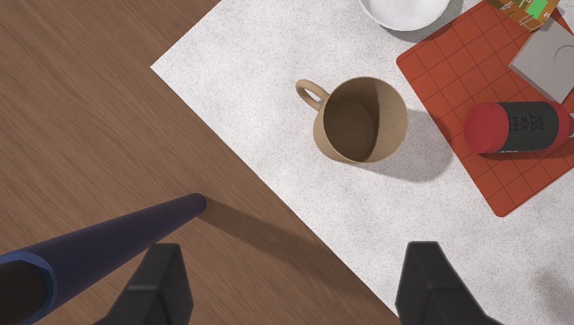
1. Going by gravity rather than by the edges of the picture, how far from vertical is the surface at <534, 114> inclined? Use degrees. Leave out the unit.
68
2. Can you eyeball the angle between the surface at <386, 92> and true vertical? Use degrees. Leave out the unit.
1
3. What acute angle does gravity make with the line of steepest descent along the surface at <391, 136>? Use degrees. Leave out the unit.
2
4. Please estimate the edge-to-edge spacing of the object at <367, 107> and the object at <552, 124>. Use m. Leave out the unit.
0.118
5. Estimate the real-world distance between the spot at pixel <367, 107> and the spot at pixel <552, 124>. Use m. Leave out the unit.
0.212
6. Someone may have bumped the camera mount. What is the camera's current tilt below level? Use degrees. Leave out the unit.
86
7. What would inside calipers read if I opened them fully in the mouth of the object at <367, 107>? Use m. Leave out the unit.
0.089
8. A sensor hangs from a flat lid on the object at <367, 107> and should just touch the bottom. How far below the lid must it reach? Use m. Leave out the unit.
0.095
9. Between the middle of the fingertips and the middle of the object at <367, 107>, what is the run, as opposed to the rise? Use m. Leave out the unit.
0.123
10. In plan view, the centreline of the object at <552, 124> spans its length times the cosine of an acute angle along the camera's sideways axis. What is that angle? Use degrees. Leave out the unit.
2
